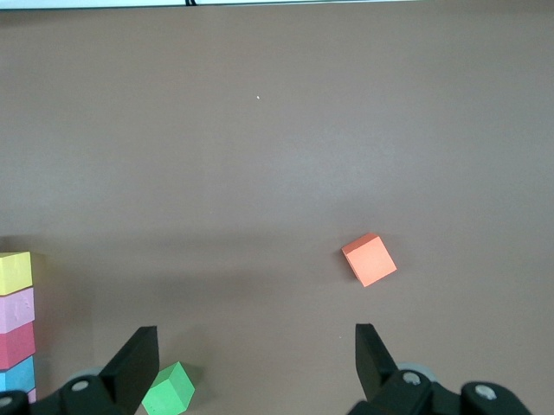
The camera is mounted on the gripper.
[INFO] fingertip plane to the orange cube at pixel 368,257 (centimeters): 36.7
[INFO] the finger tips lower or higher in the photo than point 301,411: higher
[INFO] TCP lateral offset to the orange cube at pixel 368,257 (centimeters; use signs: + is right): +15.7
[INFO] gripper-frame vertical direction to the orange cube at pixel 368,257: down
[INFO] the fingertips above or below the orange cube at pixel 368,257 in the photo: below
